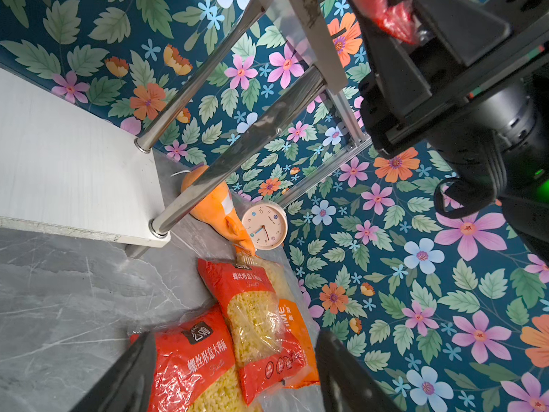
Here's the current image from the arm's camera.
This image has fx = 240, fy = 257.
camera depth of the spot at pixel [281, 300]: 20.8in.
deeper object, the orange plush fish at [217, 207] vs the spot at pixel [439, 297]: The spot at pixel [439, 297].
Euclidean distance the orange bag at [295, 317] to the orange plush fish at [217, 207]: 11.2in.
